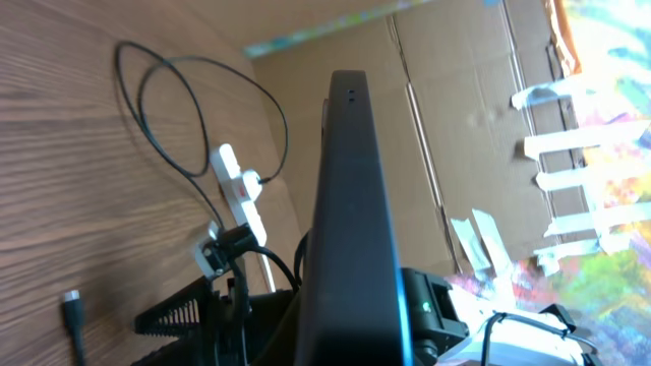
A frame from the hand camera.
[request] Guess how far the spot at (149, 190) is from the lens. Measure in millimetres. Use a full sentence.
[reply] The camera is separated from the spot at (149, 190) by 396 mm.
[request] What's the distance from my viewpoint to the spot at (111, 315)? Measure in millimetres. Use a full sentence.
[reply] Looking through the camera, the spot at (111, 315) is about 298 mm away.
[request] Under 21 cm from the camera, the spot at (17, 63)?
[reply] No.
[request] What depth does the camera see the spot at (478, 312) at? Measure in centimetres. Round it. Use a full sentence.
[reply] From where the picture was taken, the spot at (478, 312) is about 34 cm away.
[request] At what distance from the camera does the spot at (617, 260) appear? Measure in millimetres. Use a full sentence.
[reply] In camera coordinates, the spot at (617, 260) has a depth of 960 mm.
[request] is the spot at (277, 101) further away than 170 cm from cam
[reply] No.
